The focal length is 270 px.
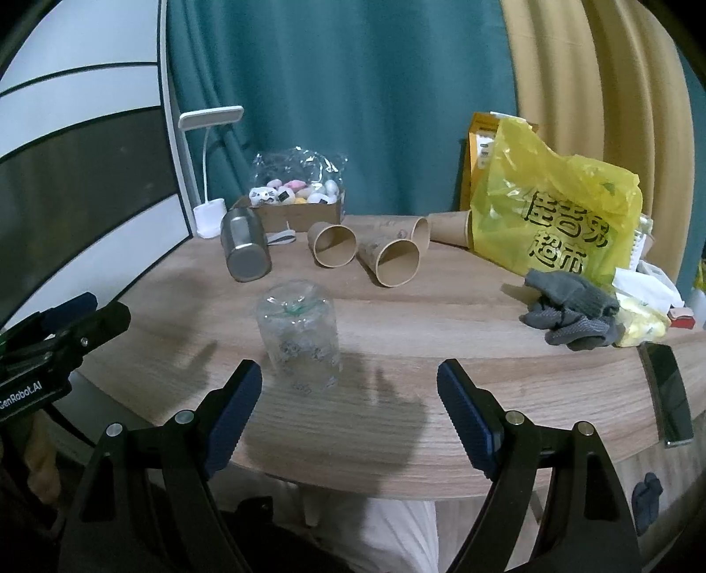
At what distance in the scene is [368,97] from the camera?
1.630ft

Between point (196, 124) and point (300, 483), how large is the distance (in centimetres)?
63.0

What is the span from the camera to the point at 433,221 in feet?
1.528

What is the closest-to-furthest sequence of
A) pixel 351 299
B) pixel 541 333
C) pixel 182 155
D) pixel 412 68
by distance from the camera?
1. pixel 541 333
2. pixel 351 299
3. pixel 412 68
4. pixel 182 155

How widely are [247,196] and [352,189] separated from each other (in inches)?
10.44

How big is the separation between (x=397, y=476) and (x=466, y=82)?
0.667 meters

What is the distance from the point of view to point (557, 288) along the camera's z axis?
0.267 meters

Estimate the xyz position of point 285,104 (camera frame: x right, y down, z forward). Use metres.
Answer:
(-0.145, -0.420, 0.504)

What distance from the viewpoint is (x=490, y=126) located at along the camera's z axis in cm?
39.8

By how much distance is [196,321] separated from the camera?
0.345 meters

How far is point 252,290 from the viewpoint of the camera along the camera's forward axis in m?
0.403

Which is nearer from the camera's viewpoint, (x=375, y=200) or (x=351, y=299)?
(x=351, y=299)

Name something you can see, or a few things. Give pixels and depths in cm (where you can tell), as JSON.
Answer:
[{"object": "worktop", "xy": [440, 335], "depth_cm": 29.6}, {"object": "clear plastic cup", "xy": [299, 339]}]

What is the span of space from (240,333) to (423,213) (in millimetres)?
496

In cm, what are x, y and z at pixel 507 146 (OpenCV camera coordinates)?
(25.6, -23.1, 34.3)

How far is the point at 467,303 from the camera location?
337mm

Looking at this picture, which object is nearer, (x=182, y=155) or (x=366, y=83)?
(x=366, y=83)

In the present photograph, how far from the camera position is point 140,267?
46.9 cm
